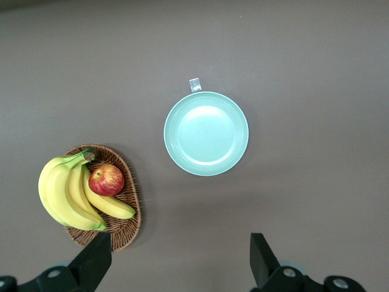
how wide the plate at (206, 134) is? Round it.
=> 20 cm
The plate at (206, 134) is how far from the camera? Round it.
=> 57 cm
